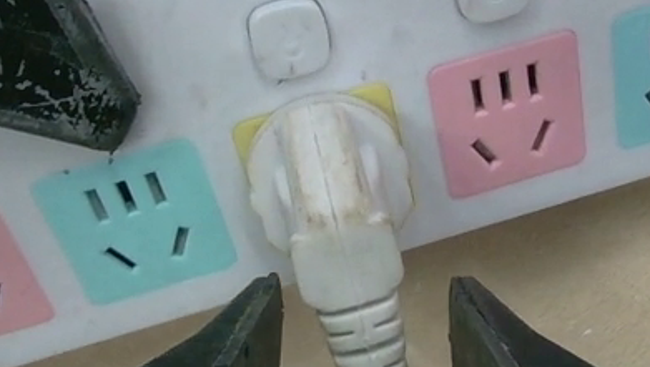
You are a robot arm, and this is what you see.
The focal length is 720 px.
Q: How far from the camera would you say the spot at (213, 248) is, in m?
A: 0.157 m
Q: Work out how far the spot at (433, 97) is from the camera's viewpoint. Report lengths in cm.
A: 14.7 cm
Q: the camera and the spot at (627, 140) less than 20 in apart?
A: yes
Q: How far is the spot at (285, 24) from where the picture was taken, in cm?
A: 13.6 cm
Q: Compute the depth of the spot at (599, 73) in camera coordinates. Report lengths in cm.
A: 15.0 cm
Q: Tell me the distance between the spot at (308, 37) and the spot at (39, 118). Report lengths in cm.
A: 5.0 cm
